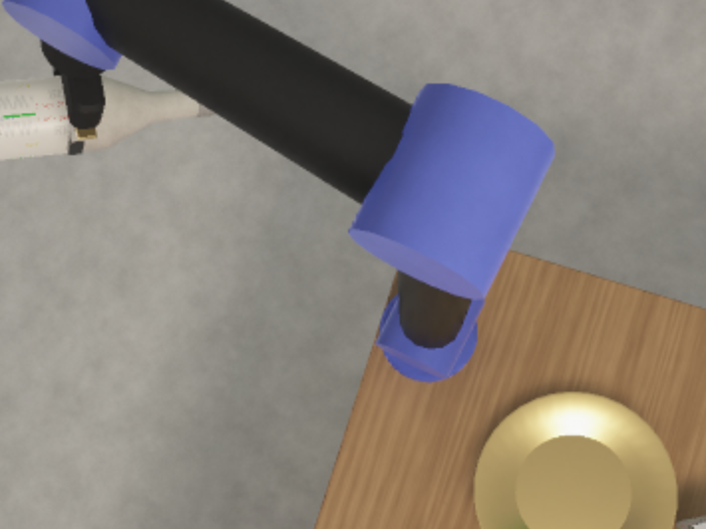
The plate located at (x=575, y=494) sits 1.4 m from the camera.
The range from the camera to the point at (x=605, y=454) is 1.4 m.
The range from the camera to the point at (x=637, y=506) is 1.4 m.
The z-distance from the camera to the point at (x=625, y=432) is 1.4 m.
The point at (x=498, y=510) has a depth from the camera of 1.4 m.
